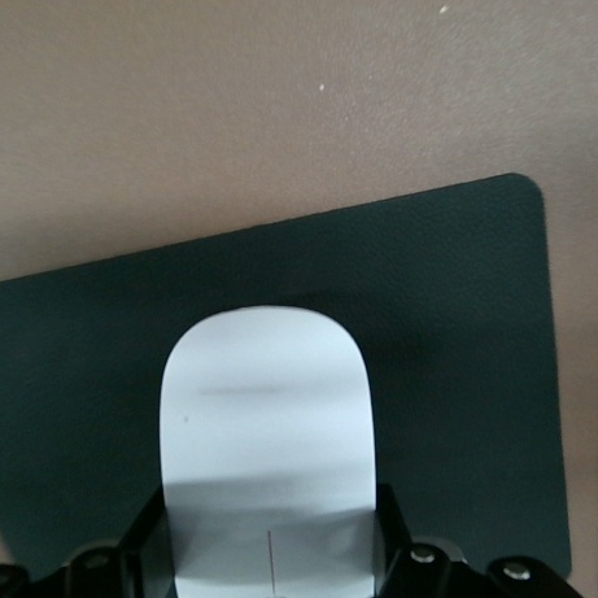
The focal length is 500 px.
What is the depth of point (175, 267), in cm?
15.7
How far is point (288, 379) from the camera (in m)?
0.142
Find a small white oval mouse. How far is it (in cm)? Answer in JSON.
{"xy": [267, 448], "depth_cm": 14.4}
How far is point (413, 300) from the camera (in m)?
0.162
